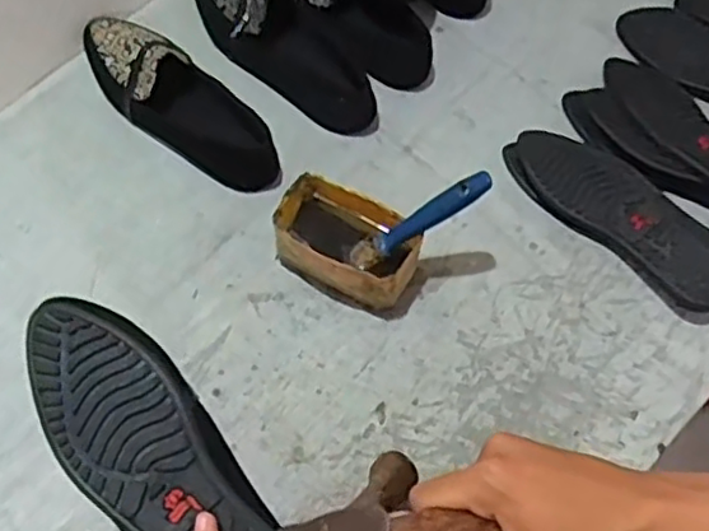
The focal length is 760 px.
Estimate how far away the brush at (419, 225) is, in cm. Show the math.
Opposite edges: (350, 264), (490, 175)
Actual size across the line of sight ≈ 13.8 cm
Size in the image = √((490 − 350)² + (264 − 175)²) = 166 px
Distance = focal length × actual size / size in the image = 760 × 13.8 / 166 = 63.2 cm
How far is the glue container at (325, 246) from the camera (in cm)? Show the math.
Opposite edges: (275, 209), (413, 277)
Actual size across the line of sight ≈ 13.7 cm
Size in the image = √((413 − 275)² + (277 − 209)²) = 154 px
Distance = focal length × actual size / size in the image = 760 × 13.7 / 154 = 67.6 cm
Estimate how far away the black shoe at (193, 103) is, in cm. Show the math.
Opposite edges: (85, 26), (273, 186)
Actual size across the line of sight ≈ 23.8 cm
Size in the image = √((273 − 85)² + (186 − 26)²) = 247 px
Distance = focal length × actual size / size in the image = 760 × 23.8 / 247 = 73.2 cm
